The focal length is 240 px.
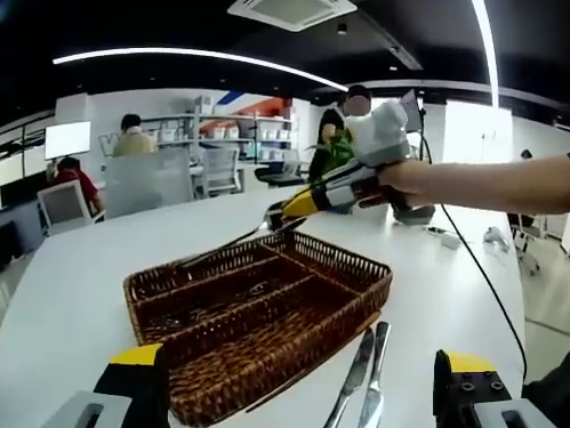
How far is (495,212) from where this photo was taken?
969 mm

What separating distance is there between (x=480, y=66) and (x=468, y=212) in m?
3.658

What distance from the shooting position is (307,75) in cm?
407.7

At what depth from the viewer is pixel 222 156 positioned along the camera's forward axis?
8.804 feet

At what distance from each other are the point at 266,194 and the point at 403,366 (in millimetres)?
1027

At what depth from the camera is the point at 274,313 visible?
295 millimetres

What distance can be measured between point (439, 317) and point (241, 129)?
358.1 centimetres

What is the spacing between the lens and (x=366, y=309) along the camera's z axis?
11.36 inches

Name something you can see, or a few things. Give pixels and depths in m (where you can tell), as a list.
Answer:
- white table (63, 280)
- wicker tray (258, 309): 0.278 m
- slim utensil (226, 245)

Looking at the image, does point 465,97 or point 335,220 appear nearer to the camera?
point 335,220

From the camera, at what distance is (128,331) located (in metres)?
0.258

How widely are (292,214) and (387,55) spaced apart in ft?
13.861

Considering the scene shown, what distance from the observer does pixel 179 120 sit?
4118mm

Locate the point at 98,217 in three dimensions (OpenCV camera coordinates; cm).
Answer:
(-144.0, -1.1, 145.1)

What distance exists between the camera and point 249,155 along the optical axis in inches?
146.53

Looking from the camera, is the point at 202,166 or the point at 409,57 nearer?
the point at 202,166

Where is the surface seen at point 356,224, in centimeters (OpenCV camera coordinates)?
(22.2, 3.1, 72.4)

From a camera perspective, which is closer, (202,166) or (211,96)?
(202,166)
